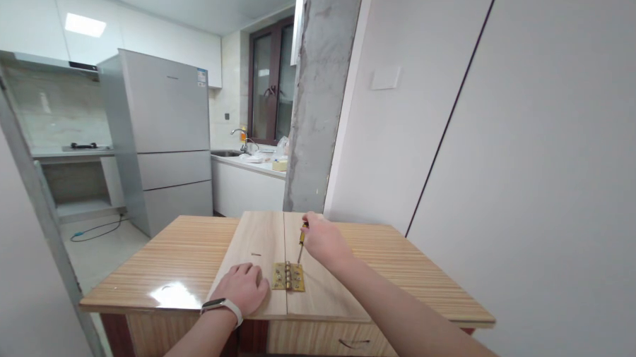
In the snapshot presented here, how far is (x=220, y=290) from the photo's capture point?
1.391 ft

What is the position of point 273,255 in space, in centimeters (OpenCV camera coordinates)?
(-12.8, 29.0, 60.6)

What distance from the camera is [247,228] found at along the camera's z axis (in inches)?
29.39

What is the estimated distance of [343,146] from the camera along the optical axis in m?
1.034

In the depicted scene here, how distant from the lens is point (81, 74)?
1.488m

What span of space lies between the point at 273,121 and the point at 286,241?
6.026 feet

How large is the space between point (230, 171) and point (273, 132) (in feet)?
2.610

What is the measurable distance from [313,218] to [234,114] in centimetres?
239.6

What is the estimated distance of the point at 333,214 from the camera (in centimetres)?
118.2

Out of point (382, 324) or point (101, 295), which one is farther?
point (101, 295)

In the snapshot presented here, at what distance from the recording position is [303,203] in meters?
1.172

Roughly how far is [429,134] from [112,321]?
112.5 centimetres

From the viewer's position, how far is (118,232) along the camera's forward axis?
180.2 cm

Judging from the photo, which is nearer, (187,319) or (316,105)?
(187,319)

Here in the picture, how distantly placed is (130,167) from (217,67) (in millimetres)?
1724

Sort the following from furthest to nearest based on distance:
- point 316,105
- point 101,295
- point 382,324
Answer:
point 316,105 → point 101,295 → point 382,324

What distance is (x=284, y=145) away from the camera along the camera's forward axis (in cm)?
168.5

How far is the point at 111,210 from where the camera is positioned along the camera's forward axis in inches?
77.88

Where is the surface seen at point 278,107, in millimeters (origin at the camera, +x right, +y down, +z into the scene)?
(-389, -922, 2127)

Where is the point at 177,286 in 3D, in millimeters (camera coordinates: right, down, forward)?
(-327, 334, 460)

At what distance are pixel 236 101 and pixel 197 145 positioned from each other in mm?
1078

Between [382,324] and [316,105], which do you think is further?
[316,105]

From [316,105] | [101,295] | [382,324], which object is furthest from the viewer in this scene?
[316,105]
